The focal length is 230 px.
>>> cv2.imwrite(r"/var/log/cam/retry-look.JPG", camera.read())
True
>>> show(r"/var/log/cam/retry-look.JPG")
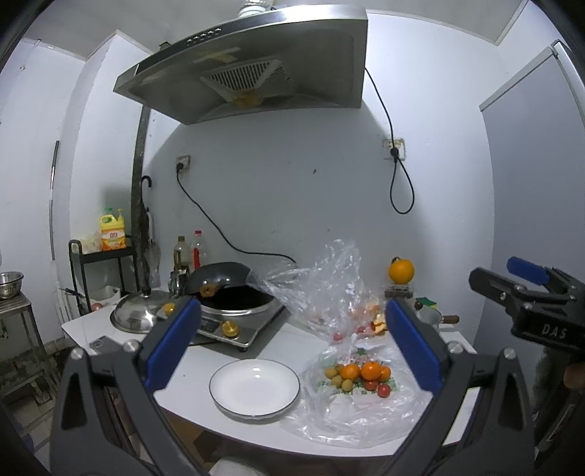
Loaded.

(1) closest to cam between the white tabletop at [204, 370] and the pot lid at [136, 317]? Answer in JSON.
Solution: {"value": "white tabletop"}
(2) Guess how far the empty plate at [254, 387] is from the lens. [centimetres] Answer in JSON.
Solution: {"value_cm": 38}
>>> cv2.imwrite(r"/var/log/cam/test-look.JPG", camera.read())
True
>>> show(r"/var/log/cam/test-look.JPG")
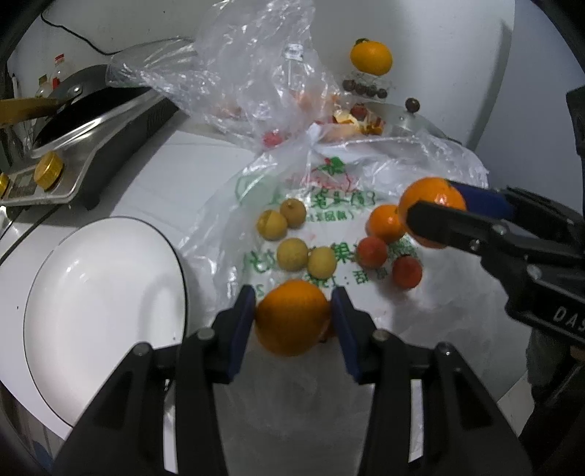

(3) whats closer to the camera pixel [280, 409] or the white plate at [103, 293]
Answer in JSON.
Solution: {"value": "pixel [280, 409]"}
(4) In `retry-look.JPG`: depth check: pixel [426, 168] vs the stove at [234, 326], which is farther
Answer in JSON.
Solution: {"value": "pixel [426, 168]"}
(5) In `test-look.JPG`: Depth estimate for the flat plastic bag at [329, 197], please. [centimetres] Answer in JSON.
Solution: {"value_cm": 24}
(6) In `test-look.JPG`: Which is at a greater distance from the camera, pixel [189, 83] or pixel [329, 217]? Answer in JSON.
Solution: {"value": "pixel [189, 83]"}
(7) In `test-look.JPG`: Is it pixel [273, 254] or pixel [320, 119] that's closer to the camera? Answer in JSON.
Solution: {"value": "pixel [273, 254]"}
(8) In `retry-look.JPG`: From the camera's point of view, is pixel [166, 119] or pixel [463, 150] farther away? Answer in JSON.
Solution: {"value": "pixel [166, 119]"}
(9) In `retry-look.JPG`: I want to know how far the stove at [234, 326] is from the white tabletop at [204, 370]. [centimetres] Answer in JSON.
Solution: {"value_cm": 13}
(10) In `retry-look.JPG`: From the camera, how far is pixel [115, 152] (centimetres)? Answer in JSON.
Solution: {"value_cm": 94}
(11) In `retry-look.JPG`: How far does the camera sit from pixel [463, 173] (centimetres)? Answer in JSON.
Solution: {"value_cm": 74}
